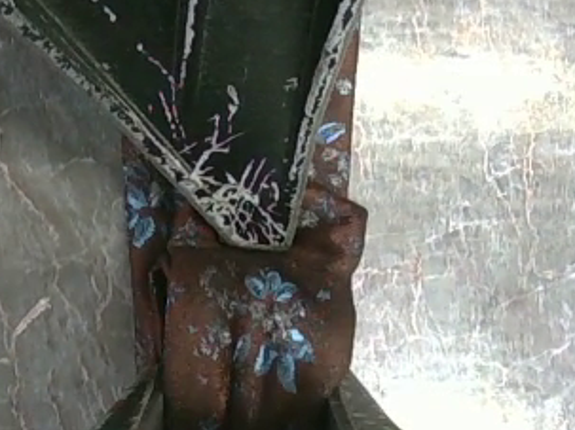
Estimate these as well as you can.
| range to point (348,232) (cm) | 14.4 |
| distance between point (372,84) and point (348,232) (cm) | 4.0 |
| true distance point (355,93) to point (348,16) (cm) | 4.3 |
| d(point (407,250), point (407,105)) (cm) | 3.2 |
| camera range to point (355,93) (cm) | 15.8 |
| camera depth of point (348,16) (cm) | 11.6 |
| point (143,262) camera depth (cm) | 15.3 |
